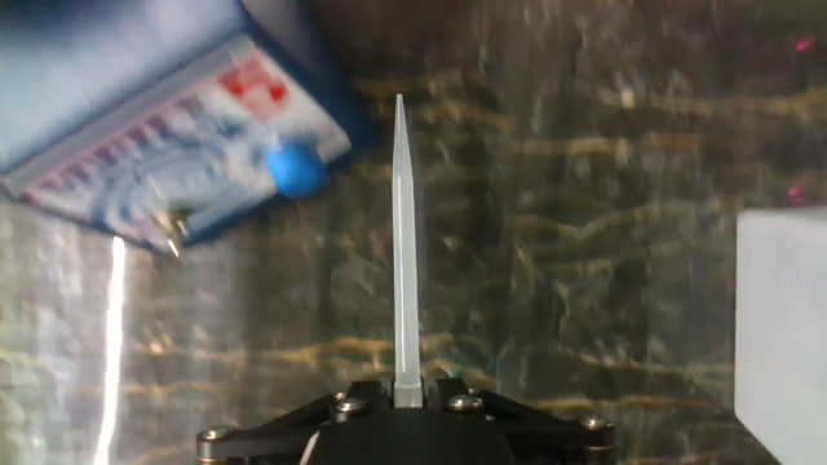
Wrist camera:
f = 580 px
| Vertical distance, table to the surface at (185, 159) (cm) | 10 |
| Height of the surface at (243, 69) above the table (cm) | 13 |
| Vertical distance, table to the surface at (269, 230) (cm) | 0 |
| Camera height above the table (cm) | 32 |
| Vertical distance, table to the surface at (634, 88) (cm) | 0 |
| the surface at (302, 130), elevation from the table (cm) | 8 |
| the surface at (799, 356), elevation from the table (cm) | 7 |
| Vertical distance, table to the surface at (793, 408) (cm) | 6 |
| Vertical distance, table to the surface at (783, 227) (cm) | 4 |
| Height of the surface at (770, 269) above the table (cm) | 4 |
